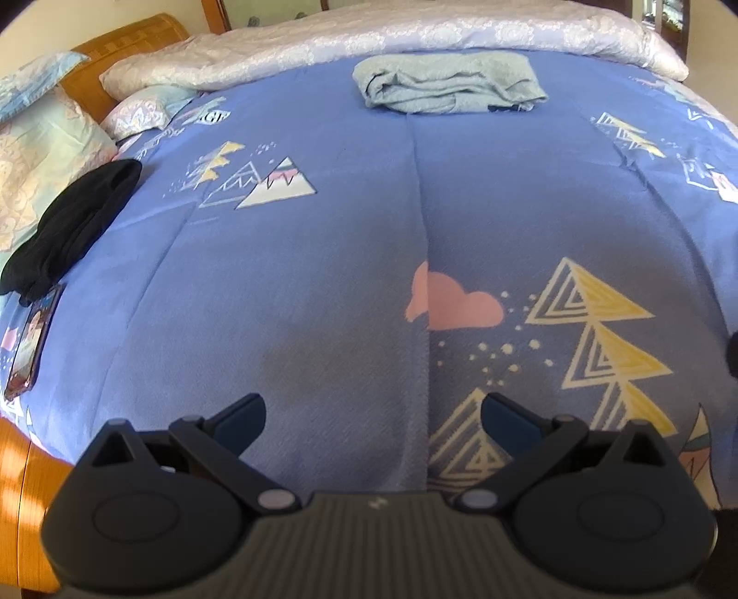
Is distance camera to the blue patterned bedspread at [323, 258] smaller than 10 cm? Format: JSON
Answer: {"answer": false}
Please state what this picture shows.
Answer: The picture shows a bed covered with a blue patterned sheet, with a folded grey cloth, a black cloth item and a phone on it, viewed from above a dark gripper.
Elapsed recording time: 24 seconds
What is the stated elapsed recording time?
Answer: 24 seconds
how far away is the white quilt at [415, 32] from the camera in this shot
Give it in cm. Format: JSON
Answer: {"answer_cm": 59.7}
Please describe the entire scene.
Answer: A bed with a wooden frame is covered by a blue sheet printed with triangles, clouds and dots. A folded grey cloth lies near the far side beside a pale, rolled-up quilt, while pillows, a black cloth item and a phone are on the left. The dark jaws of a gripper are visible along the bottom edge.
Kindly provide the distance between the point at [511, 440] and the white quilt at [415, 32]. Give it in cm. Format: JSON
Answer: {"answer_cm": 86.3}
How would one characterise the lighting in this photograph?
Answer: Moderate, natural-looking light
